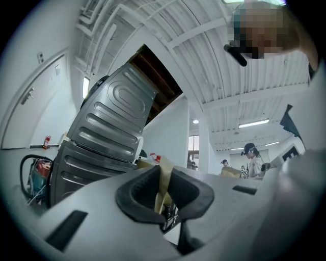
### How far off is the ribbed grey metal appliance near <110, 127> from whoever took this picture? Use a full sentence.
Looking through the camera, the ribbed grey metal appliance near <110, 127> is about 44.6 centimeters away.

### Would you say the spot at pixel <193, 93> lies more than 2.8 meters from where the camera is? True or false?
false

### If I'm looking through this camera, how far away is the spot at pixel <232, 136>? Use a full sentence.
The spot at pixel <232, 136> lies at roughly 346.1 centimeters from the camera.

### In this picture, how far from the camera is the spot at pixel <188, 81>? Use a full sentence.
In this image, the depth of the spot at pixel <188, 81> is roughly 134.2 centimeters.

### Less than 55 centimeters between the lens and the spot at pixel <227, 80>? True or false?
false

